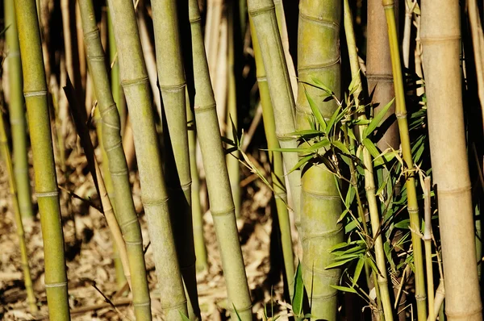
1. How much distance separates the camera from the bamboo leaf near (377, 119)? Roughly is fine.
7 ft
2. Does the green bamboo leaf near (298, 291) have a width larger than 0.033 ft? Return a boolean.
true
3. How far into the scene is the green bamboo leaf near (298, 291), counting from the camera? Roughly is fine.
7 ft
